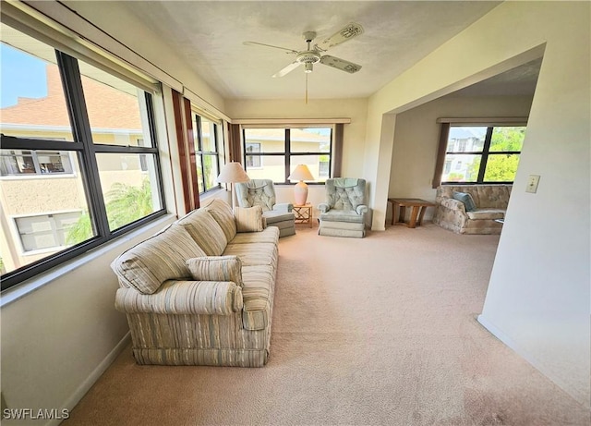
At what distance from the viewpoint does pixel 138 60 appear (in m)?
1.73

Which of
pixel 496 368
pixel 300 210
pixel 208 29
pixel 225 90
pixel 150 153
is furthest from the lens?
pixel 300 210

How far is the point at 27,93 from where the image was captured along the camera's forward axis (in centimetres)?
118

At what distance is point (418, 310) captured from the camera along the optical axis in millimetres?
2051

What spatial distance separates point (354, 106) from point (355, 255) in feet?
9.62

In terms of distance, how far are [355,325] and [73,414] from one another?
1819 millimetres

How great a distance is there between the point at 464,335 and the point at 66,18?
10.6ft

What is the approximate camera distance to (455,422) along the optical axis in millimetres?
1183

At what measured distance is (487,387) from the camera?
53.6 inches

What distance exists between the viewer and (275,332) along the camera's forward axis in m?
1.79

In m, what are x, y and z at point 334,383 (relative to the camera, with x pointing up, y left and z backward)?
(-1.05, -0.24, -1.40)

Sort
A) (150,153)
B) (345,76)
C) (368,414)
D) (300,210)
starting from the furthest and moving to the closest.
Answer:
(300,210), (345,76), (150,153), (368,414)

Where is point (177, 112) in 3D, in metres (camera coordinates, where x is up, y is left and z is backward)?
(1.09, 1.27, -2.45)

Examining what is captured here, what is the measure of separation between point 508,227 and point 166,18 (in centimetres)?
299

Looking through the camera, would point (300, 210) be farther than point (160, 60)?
Yes

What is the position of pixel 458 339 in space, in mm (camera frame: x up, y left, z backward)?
(-959, -1236, -1722)

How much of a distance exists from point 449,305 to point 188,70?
3.79m

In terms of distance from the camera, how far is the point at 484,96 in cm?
416

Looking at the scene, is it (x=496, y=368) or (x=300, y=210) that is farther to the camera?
(x=300, y=210)

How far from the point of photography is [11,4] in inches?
39.6

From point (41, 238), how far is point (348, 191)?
390cm

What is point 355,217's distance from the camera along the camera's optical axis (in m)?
3.79

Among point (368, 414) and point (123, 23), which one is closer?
point (368, 414)
